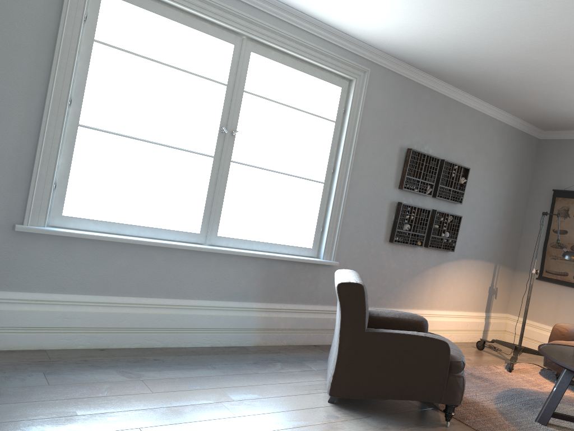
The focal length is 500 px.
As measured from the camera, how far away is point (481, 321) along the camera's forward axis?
6.07 m

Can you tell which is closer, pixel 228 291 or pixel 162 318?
pixel 162 318

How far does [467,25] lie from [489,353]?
11.8ft

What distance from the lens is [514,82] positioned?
470 centimetres

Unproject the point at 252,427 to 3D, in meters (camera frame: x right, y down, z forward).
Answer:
(-0.18, 1.14, 2.63)

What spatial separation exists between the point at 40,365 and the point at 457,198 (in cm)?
432

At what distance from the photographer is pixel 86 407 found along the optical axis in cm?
251

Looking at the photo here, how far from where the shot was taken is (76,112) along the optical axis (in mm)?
3212

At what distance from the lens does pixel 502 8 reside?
10.9 feet

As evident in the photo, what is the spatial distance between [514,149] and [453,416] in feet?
12.8

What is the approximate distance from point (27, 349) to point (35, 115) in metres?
1.46

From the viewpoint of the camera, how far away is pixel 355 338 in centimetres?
312

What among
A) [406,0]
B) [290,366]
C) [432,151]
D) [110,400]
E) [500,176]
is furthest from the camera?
[500,176]

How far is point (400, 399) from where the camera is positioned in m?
3.11

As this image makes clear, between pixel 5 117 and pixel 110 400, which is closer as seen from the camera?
pixel 110 400

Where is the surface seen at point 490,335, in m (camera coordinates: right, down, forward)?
(2.54, 1.54, 6.20)

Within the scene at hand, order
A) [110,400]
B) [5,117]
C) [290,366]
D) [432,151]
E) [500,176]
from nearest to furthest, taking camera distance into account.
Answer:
[110,400], [5,117], [290,366], [432,151], [500,176]

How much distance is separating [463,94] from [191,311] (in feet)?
12.0

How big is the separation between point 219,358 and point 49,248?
141cm

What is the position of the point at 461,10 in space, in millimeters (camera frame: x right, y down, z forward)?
(1208, -1396, 3440)

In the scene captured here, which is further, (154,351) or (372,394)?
(154,351)

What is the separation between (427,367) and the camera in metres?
3.08

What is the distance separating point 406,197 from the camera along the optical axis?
507 cm
